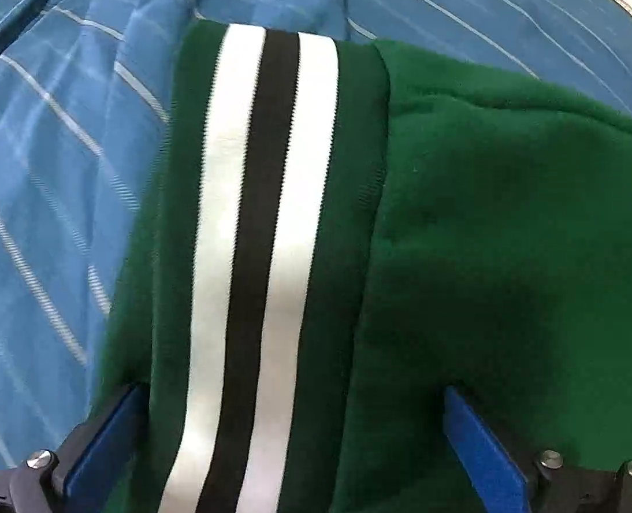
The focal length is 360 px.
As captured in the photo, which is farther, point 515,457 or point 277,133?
point 277,133

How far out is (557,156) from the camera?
11.2 centimetres

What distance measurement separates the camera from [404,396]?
0.107m

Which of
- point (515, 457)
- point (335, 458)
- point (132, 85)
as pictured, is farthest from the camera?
point (132, 85)

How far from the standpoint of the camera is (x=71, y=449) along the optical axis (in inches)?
2.46

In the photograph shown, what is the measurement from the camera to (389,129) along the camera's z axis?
0.395ft

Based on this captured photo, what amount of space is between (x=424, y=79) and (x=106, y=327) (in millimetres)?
156

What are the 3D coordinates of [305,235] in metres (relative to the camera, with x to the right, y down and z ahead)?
(-0.003, -0.007, 0.109)

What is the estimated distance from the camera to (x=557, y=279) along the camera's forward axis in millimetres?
109

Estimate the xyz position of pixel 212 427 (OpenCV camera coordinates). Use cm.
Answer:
(-3.4, 5.6, 10.3)

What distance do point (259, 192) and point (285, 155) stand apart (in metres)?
0.015

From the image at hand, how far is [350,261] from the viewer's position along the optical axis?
0.110 metres

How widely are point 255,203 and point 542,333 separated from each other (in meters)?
0.111

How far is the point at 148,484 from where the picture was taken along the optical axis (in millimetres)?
95

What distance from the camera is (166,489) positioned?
0.095m

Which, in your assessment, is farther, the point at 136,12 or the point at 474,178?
the point at 136,12

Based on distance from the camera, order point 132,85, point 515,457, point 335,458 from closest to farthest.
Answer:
point 515,457, point 335,458, point 132,85

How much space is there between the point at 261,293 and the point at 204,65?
0.083m

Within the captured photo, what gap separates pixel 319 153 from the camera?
11.3 cm

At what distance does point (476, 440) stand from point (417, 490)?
3.6 centimetres

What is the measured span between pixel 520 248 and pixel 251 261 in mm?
91

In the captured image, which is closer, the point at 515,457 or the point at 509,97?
the point at 515,457

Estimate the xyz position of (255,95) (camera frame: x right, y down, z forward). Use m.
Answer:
(-0.020, -0.055, 0.110)
